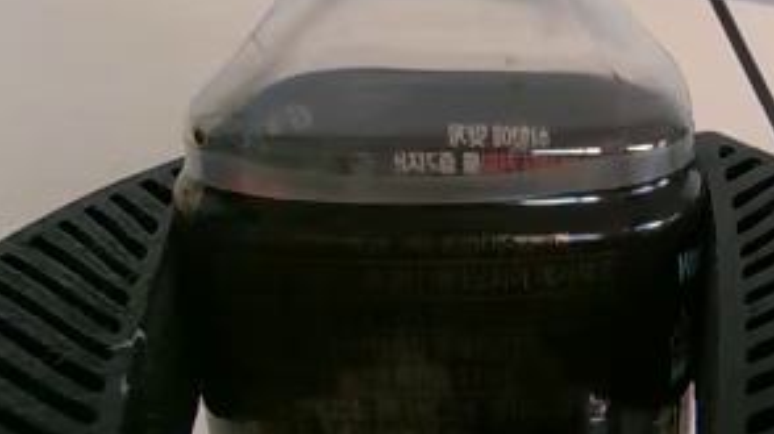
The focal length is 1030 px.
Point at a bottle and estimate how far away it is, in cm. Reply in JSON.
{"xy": [440, 188], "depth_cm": 9.9}
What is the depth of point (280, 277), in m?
0.10
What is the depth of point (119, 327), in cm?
9.7
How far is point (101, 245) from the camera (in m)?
0.11
